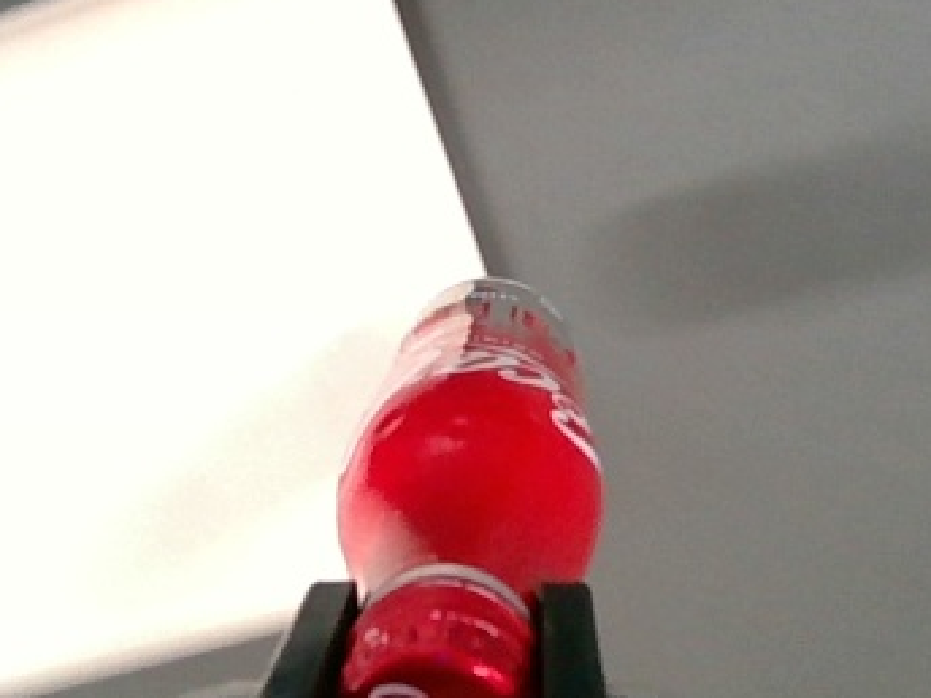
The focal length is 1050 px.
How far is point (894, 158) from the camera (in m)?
0.39
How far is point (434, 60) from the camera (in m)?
0.38
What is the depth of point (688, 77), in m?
0.38
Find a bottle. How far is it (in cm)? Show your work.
Position in the image: (472, 474)
Edge pixels: (346, 554), (589, 560)
Size in pixels = sqrt((589 - 346)^2 + (560 - 554)^2) = 243 px
Physical size ≈ 4.3 cm
Distance from the camera = focal length * physical size / size in pixels = 1050 * 4.3 / 243 = 18.6 cm
